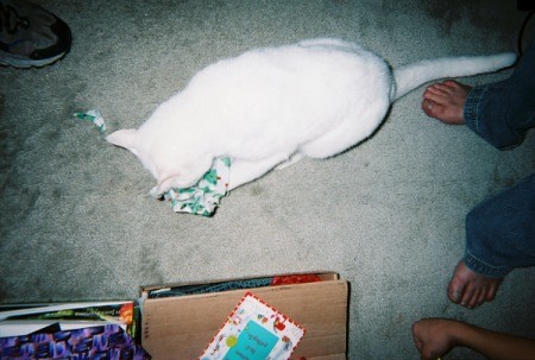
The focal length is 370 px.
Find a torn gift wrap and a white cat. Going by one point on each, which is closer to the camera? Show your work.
Torn gift wrap: at (202, 190), depth ~ 76.5 cm
White cat: at (278, 107), depth ~ 63.8 cm
Comparison: 63.8 < 76.5
Closer to the camera: white cat
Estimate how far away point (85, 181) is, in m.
0.900
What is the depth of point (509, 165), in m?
1.030
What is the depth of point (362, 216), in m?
0.971
